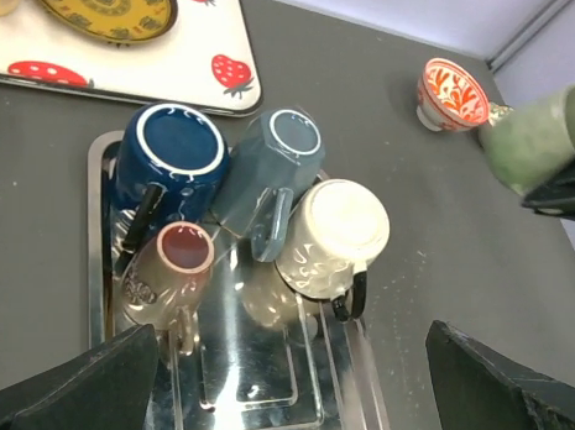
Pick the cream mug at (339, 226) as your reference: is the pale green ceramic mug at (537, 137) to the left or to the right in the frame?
Right

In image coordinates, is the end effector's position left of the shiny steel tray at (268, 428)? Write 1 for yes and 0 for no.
0

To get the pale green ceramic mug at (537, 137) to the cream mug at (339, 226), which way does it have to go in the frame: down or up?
Down

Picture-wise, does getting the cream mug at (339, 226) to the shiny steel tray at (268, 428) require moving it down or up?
Down

